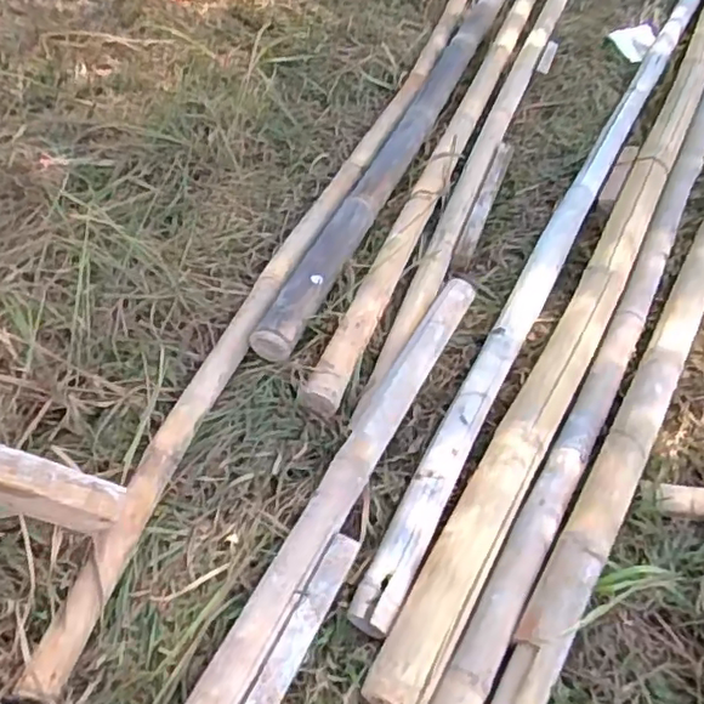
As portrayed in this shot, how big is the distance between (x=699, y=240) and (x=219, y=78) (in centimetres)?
124.0

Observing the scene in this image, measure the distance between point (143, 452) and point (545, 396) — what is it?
2.251ft

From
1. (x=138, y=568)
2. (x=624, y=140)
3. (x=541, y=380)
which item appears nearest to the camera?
(x=138, y=568)

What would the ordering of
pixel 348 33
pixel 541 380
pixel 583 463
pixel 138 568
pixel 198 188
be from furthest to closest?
1. pixel 348 33
2. pixel 198 188
3. pixel 541 380
4. pixel 583 463
5. pixel 138 568

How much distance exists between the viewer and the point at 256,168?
1534 millimetres

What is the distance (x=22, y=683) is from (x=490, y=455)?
72.1cm

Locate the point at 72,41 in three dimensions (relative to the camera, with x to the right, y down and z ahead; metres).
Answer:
(-0.723, -0.801, 1.785)

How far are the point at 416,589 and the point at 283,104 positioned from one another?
1.211m

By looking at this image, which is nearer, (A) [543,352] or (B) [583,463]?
(B) [583,463]

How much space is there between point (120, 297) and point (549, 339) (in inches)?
31.69

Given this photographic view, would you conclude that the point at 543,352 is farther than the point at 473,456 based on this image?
Yes

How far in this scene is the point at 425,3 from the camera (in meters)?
2.137

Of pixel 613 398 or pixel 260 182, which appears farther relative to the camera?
pixel 260 182

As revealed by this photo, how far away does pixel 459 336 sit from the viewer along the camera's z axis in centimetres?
132.8

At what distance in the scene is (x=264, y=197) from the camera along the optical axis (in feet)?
4.820

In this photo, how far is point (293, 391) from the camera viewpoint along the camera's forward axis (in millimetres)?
1177

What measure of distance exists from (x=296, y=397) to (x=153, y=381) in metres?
0.244

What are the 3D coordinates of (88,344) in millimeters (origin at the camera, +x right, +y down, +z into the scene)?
(-457, -14, 1197)

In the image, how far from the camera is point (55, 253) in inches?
52.34

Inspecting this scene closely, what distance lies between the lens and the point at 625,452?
113.2cm

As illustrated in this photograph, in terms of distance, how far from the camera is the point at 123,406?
1122 mm

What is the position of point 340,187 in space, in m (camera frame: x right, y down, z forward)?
(-0.026, -0.365, 1.535)

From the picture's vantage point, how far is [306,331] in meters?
1.275
